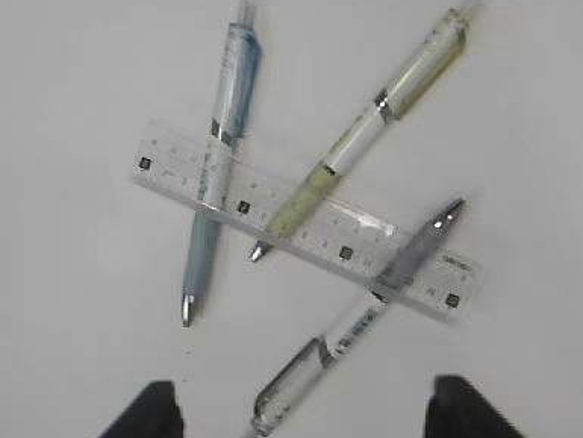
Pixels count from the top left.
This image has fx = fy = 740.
1. please estimate depth for the ruler at x=306, y=220
Reply in plain English.
Approximately 33.1 cm.
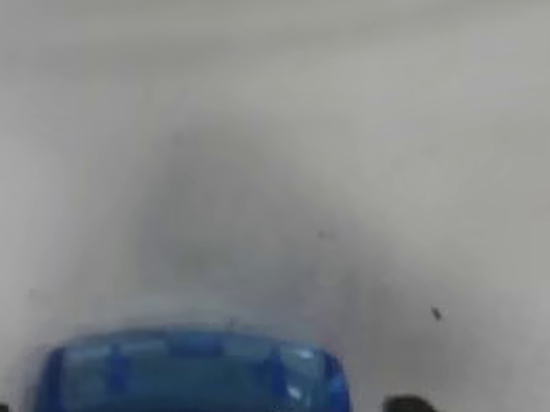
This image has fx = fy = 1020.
2. please estimate depth for the point at x=477, y=258
Reply in plain English.
Approximately 13.4 cm.
